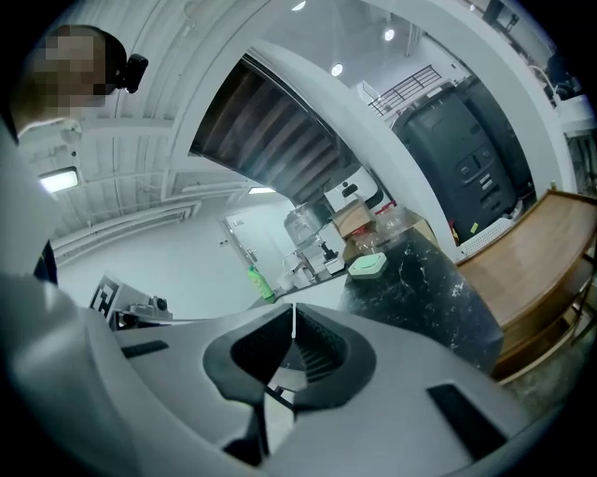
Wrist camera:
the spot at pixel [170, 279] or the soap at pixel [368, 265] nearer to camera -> The soap at pixel [368, 265].
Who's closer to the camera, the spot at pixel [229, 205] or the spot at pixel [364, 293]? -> The spot at pixel [364, 293].
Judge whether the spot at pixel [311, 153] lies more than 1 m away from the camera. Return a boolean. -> True
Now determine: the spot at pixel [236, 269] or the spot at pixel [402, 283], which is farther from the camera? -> The spot at pixel [236, 269].
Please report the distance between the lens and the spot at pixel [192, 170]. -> 1.57 m.
